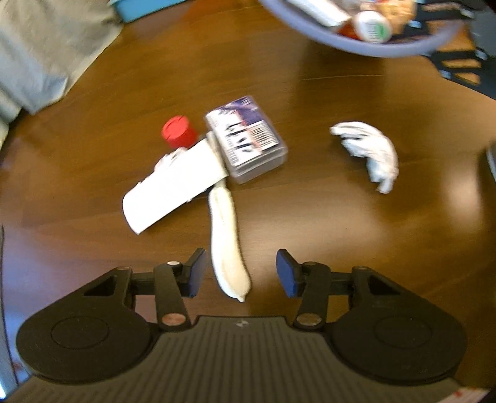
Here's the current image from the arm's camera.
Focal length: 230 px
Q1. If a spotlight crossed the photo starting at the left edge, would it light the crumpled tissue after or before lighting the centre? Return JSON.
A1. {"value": "after"}

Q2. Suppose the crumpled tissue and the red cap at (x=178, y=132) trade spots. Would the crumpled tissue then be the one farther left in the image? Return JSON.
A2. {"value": "yes"}

